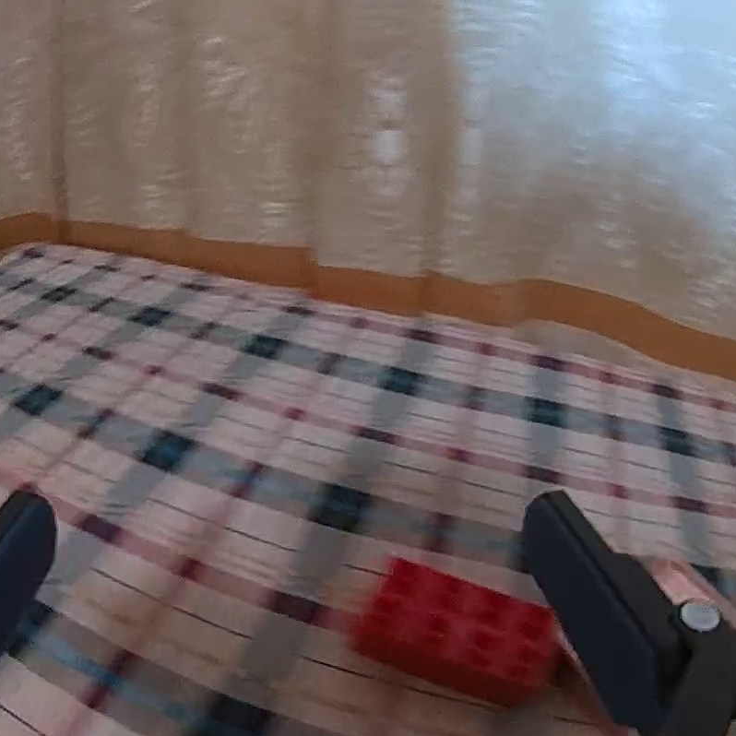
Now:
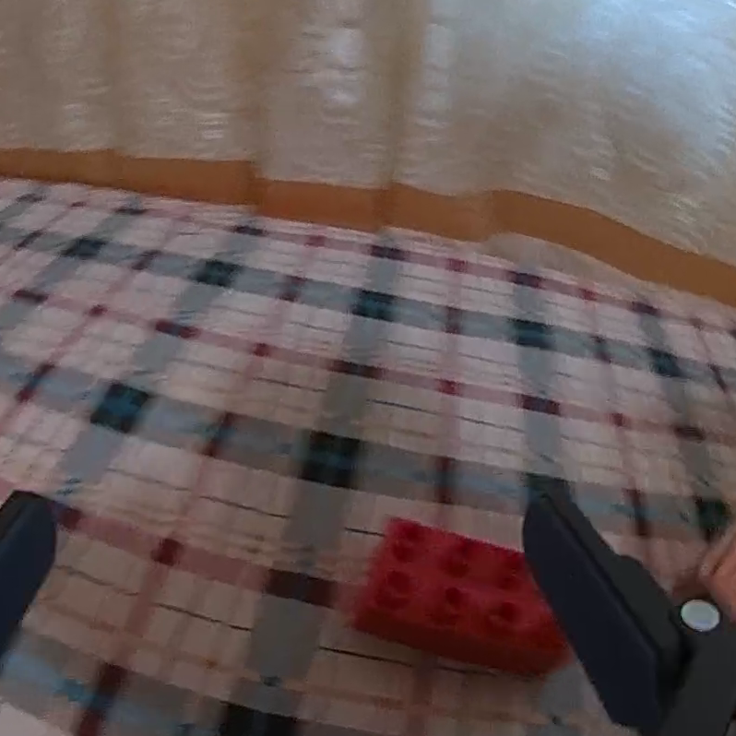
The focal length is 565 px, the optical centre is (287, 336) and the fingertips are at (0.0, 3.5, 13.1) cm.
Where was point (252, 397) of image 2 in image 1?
[281, 453]
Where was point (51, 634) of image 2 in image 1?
[81, 621]
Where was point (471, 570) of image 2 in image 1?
[457, 604]
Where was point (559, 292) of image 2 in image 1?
[580, 375]
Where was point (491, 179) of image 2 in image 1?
[523, 269]
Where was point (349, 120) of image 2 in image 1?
[391, 213]
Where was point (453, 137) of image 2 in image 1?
[485, 230]
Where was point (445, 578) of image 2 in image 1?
[433, 608]
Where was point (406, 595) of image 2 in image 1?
[395, 618]
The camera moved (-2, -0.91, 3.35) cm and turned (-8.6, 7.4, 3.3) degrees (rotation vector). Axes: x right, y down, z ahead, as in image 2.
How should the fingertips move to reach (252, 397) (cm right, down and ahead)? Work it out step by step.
Match in image 1: (281, 453)
Lens distortion: small
Without the rotation = (281, 453) rotated by (8.6, -7.4, -3.3) degrees = (213, 369)
Disparity in x = 213 − 252 = -39 px
Pixels from centre = 213 − 287 = -74 px
Depth = (focal length × move right − pixels from centre × move ahead) ÷ disparity = (565 × (-2) − (-74) × 3.35) ÷ (-39) = (-1130 − (-247.9)) ÷ (-39) = -882.1 ÷ (-39) = 22.6 cm
Right of the camera = (x − centre x) × depth ÷ focal length = (252 − 287) × 22.6 ÷ 565 = -1.4 cm
Down from the camera = (y − centre y) × depth ÷ focal length = (397 − 336) × 22.6 ÷ 565 = 2.4 cm
From the fingertips = (right, down, depth) − fingertips = (-1.4, 2.4, 22.6) − (0.0, 3.5, 13.1) = (-1.4, -1.1, 9.5) cm
Is that point where the fingertips would close? no
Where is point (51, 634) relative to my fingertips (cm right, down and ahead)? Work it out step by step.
Match in image 1: (81, 621)
Lens distortion: significant, but it mostly cancels in the depth
Without the rotation = (81, 621) rotated by (8.6, -7.4, -3.3) degrees = (25, 546)
Disparity in y = 546 − 634 = -88 px
Pixels from centre = 546 − 336 = 210 px
Depth = (focal length × move down − pixels from centre × move ahead) ÷ disparity = (565 × (-0.91) − 210 × 3.35) ÷ (-88) = (-514.15 − 703.5) ÷ (-88) = -1217.65 ÷ (-88) = 13.8 cm
Right of the camera ≈ -6.9 cm
Down from the camera ≈ 8.7 cm
From the fingertips = (right, down, depth) − fingertips = (-6.9, 8.7, 13.8) − (0.0, 3.5, 13.1) = (-6.9, 5.2, 0.7) cm
Is that point where the fingertips would close? no
